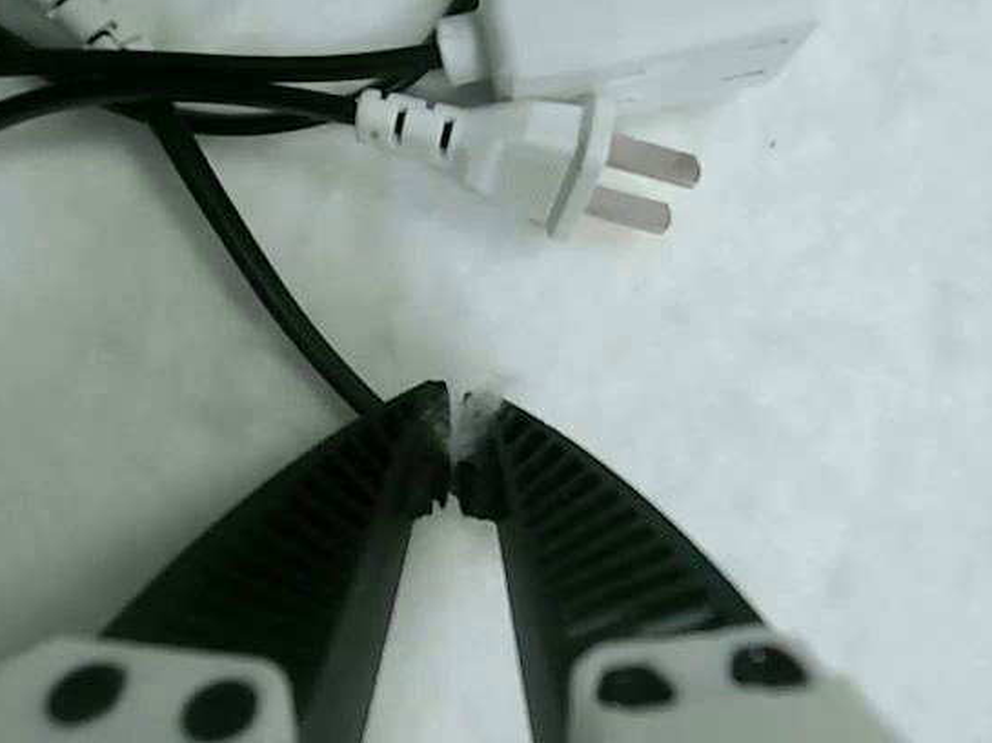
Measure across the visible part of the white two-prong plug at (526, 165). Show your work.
Physical span ≈ 1.8 cm
Opposite edges: (524, 214), (529, 101)
Span in the image = √((529 − 524)² + (214 − 101)²) = 113 px
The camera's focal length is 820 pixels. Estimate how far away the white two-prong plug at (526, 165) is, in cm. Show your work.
Distance = focal length × physical span / span in the image = 820 × 1.8 / 113 = 13.1 cm
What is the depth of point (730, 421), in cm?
14.2
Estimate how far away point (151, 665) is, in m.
0.074
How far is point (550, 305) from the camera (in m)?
0.141
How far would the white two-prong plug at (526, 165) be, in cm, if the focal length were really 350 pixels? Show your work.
Distance = focal length × physical span / span in the image = 350 × 1.8 / 113 = 5.6 cm
